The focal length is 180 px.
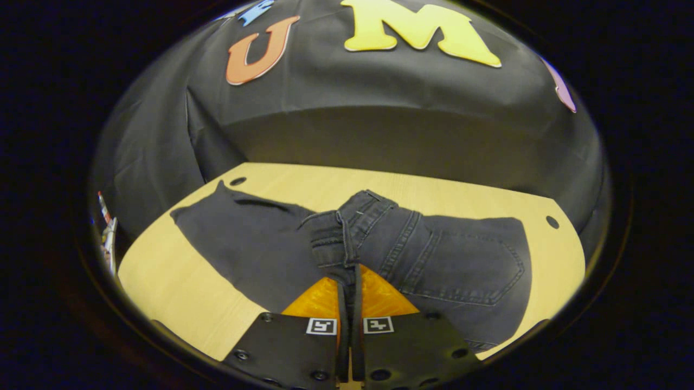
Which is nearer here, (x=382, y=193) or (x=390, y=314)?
(x=390, y=314)

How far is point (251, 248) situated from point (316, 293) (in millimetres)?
168

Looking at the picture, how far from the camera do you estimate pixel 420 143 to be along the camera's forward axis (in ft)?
1.14

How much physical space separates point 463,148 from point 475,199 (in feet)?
0.44

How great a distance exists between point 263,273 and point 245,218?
5.84 inches

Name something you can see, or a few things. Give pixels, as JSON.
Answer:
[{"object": "table", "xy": [179, 281]}]

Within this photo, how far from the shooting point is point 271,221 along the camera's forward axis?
27.3 centimetres

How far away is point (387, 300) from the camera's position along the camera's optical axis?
0.292ft

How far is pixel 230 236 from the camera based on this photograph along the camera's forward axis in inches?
9.32

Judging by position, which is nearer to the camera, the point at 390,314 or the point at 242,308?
the point at 390,314

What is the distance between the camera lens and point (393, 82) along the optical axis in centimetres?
26.4

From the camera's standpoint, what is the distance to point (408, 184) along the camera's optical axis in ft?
1.27

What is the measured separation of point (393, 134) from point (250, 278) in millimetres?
397

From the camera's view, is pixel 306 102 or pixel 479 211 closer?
pixel 479 211

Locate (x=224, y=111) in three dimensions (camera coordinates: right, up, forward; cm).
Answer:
(-40.6, 32.8, 39.3)

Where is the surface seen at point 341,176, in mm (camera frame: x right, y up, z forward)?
(-15, 66, 433)

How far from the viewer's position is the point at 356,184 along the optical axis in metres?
0.40

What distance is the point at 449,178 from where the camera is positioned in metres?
0.39
